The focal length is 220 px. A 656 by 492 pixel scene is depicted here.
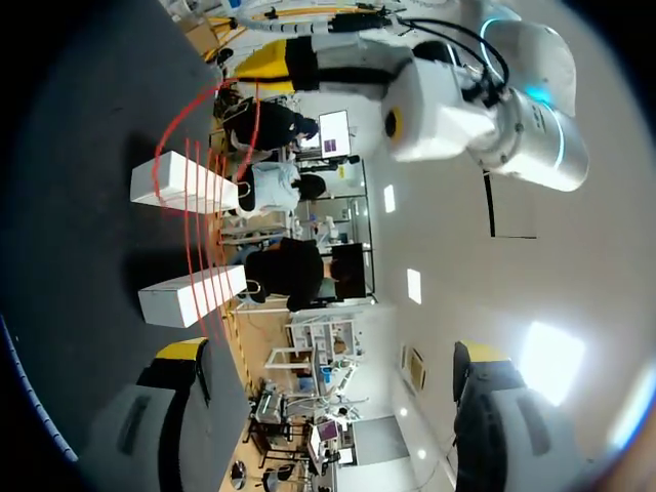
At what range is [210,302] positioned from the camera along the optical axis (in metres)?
0.35

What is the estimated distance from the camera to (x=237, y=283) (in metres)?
0.49

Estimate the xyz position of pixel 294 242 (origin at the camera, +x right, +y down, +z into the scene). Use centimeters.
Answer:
(-32.4, -6.9, 179.5)

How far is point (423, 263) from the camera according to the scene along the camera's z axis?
3371 millimetres

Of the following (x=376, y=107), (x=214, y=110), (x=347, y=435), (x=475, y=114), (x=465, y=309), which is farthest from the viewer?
(x=347, y=435)

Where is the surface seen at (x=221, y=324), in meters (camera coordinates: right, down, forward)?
(-0.331, 0.220, 0.556)

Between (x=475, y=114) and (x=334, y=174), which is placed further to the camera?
(x=334, y=174)

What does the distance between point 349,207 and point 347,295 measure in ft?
12.79

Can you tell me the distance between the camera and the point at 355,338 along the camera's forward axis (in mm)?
4767

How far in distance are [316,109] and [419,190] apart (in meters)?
2.27

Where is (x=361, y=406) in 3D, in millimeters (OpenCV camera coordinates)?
(758, 4228, 4728)

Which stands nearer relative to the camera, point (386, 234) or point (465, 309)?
point (465, 309)

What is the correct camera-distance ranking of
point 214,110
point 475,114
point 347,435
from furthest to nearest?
point 347,435, point 214,110, point 475,114

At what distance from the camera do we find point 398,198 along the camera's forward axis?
169.08 inches

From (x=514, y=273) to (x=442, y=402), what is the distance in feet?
7.97

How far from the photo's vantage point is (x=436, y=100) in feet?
0.30

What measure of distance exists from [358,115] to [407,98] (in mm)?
4289

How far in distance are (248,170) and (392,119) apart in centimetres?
146.4

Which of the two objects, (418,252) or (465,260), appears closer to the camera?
(465,260)

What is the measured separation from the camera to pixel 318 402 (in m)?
2.35

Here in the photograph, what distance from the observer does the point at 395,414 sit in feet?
15.19

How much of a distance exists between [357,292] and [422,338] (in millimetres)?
2002

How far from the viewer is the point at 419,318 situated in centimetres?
354.8
